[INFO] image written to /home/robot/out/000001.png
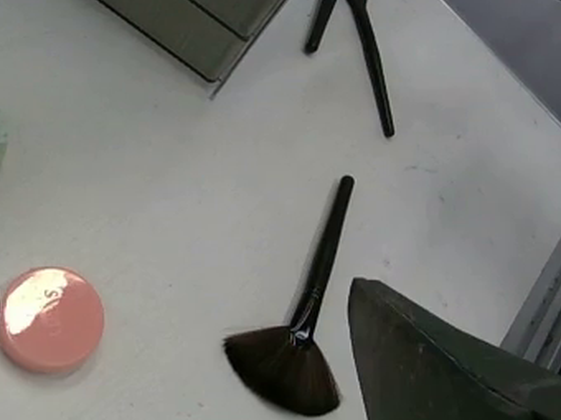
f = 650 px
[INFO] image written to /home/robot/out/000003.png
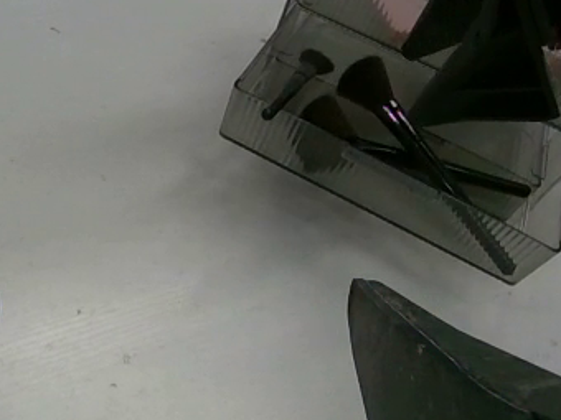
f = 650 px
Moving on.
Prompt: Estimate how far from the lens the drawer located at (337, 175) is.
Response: 471 mm.

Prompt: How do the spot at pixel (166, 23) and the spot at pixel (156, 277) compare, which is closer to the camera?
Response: The spot at pixel (156, 277).

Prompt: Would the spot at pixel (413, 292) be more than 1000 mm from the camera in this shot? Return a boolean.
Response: False

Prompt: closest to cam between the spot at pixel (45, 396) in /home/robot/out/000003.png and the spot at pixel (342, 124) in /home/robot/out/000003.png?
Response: The spot at pixel (45, 396) in /home/robot/out/000003.png.

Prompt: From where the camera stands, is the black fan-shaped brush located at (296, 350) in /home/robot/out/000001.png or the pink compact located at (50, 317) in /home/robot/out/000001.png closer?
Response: The pink compact.

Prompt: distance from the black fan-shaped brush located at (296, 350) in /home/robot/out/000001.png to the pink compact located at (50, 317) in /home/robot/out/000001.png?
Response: 155 mm.

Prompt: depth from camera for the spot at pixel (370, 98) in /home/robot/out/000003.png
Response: 489 mm.

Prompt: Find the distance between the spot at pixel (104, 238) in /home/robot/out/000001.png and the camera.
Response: 378 mm.

